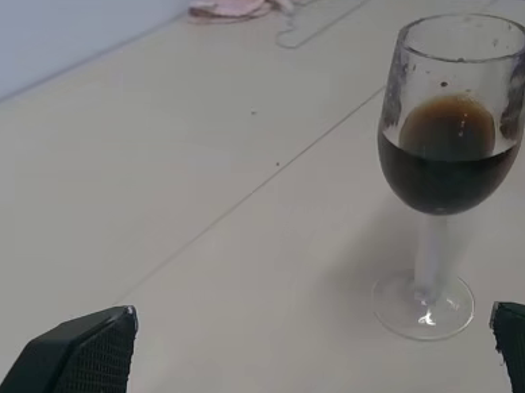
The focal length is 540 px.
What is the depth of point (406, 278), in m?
0.374
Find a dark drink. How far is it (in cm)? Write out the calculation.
Pixel: (443, 168)
Endpoints: (394, 189), (494, 125)
Apparent size = √((494 - 394)² + (189 - 125)²) = 119 px
True size ≈ 5.7 cm
Depth = focal length · true size / apparent size = 540 · 5.7 / 119 = 25.9 cm
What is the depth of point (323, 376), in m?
0.325
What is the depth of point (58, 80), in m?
0.681
